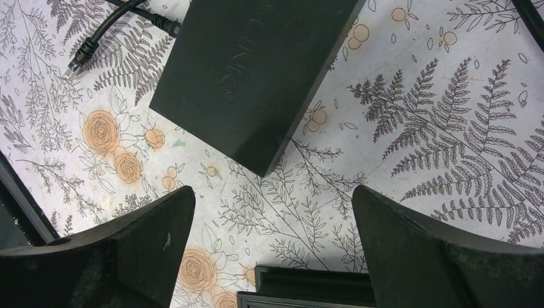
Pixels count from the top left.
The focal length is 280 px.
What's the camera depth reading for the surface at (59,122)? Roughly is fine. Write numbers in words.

two hundred fifty-eight millimetres

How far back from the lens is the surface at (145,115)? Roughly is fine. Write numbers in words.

two hundred thirty-one millimetres

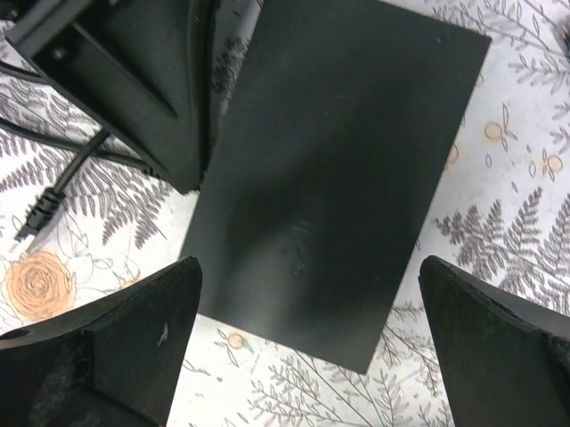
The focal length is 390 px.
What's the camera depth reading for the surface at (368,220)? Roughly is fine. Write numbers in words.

one hundred seventy millimetres

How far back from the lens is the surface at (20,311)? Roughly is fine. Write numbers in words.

two hundred twenty-one millimetres

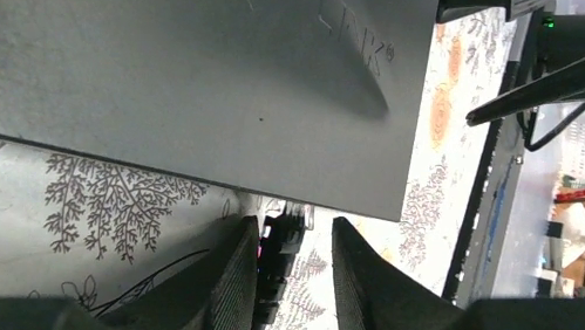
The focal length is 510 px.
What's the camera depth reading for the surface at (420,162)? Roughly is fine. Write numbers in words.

two hundred seventy-six millimetres

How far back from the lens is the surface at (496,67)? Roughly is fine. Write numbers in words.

four hundred nine millimetres

